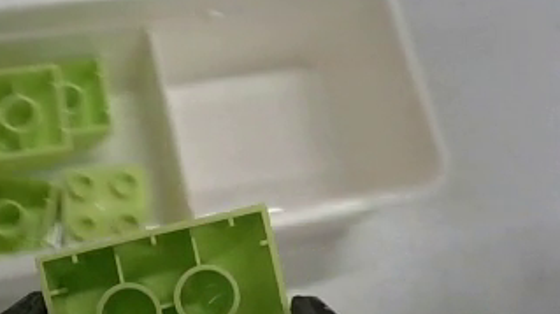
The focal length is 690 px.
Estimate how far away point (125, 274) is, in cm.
13.9
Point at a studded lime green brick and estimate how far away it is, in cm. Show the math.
Position in the image: (106, 204)
Edge pixels: (62, 207), (148, 198)
Size in the image = √((148 - 62)² + (207 - 198)²) = 86 px
True size ≈ 3.1 cm
Depth = focal length · true size / size in the image = 690 · 3.1 / 86 = 24.9 cm
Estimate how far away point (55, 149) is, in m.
0.232
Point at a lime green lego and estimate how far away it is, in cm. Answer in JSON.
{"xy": [171, 306], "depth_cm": 13.9}
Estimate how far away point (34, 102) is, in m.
0.236
